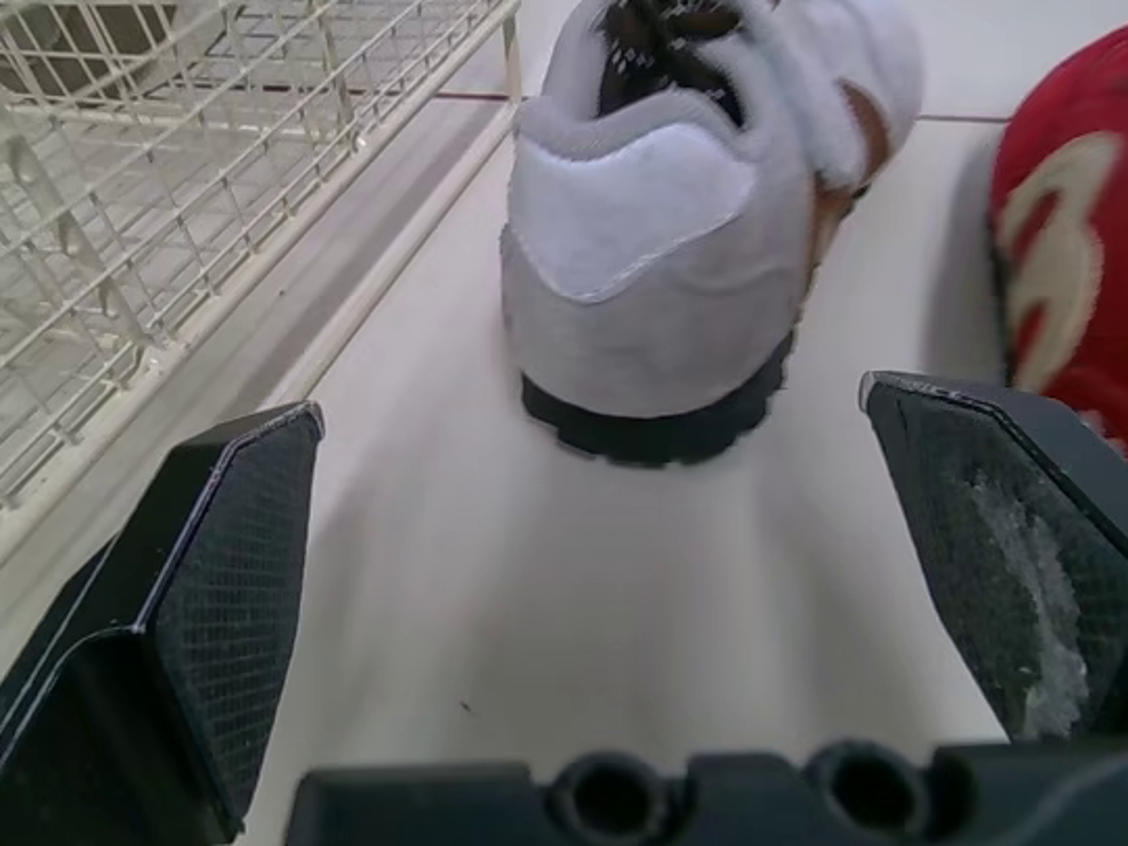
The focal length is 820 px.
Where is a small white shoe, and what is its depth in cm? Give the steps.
Pixel: (703, 294)
Edges: (520, 114), (814, 266)
Span in pixels = √((814 - 520)² + (266 - 114)²) = 331 px
Physical span ≈ 6.0 cm
Depth = focal length × physical span / span in pixels = 820 × 6.0 / 331 = 14.9 cm
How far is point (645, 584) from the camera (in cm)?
14.3
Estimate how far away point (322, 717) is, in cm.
13.3
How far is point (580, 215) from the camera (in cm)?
13.9
